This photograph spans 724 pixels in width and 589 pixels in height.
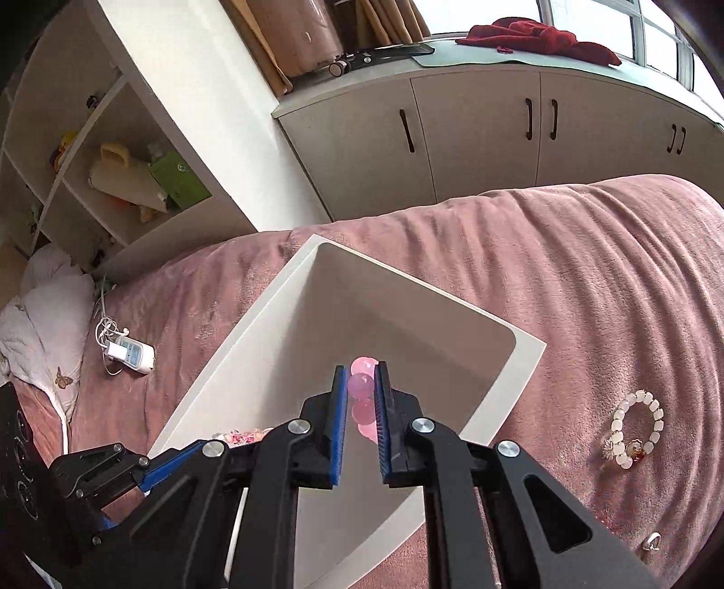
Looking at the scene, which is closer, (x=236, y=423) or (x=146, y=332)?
(x=236, y=423)

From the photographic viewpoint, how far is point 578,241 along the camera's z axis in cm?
22.5

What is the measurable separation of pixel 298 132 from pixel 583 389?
787 mm

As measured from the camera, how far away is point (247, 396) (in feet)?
0.719

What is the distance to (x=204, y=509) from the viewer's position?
1.66 inches

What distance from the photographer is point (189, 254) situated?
47.9cm

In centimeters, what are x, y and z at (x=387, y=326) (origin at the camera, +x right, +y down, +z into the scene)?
(2.3, 2.3, 25.6)

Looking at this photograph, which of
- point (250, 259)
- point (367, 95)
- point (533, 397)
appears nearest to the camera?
point (533, 397)

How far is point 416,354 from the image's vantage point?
0.237 metres

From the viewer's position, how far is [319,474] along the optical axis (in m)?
0.065

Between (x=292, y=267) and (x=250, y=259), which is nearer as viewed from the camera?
(x=292, y=267)

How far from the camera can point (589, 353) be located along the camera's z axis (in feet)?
0.575

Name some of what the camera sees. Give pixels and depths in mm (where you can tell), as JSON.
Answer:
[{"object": "mauve blanket", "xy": [565, 253], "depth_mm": 225}, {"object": "white bead bracelet", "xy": [637, 430]}]

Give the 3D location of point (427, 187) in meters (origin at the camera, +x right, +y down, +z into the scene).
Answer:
(0.203, -0.348, 0.789)

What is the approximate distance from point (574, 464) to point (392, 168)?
0.787 metres

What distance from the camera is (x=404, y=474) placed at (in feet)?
0.220

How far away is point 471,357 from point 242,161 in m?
0.526

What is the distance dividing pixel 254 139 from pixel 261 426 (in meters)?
0.561
